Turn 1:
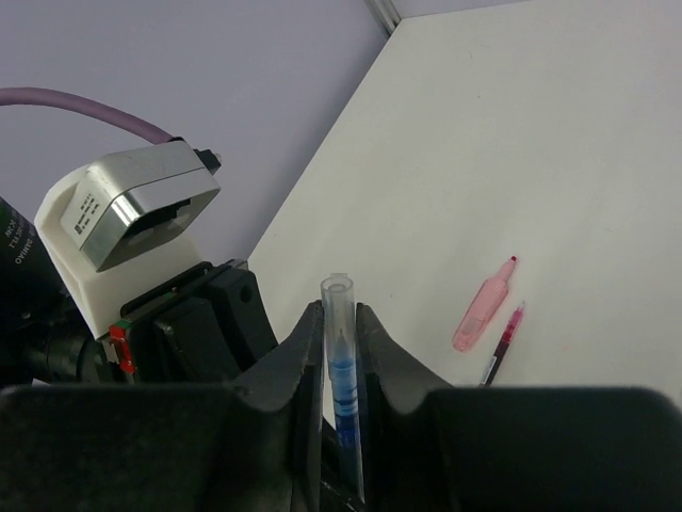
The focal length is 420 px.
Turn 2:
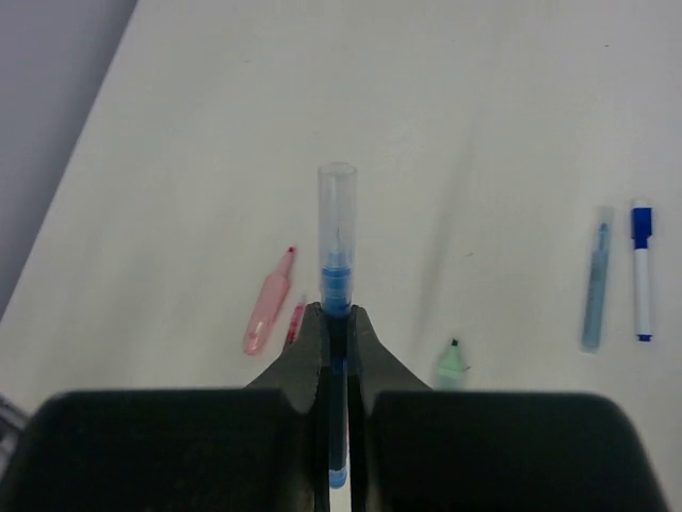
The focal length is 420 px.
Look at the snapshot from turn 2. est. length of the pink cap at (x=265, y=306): 4.6 in
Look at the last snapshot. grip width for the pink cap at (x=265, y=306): 1.1 in
